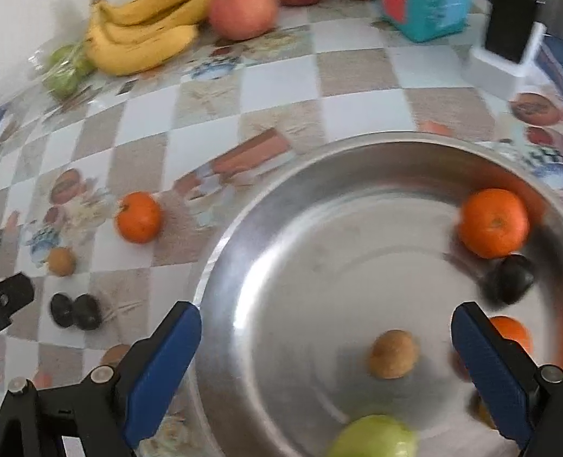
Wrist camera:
Q: Point to a mandarin.
A: x=493, y=222
Q: Give me the depth of the dark plum at pixel x=510, y=278. Answer in a sentence.
A: It's roughly 14.4 cm from the lens.
Q: At which pixel can you see a small brown fruit, and how far away, in cm?
A: x=393, y=354, 14.7 cm
Q: depth from camera for the spot at x=304, y=159
Answer in a sentence.
A: The camera is 18.9 cm from the spot at x=304, y=159.
Q: Point to the metal bowl, then give the depth in cm.
A: x=238, y=231, 18.7 cm
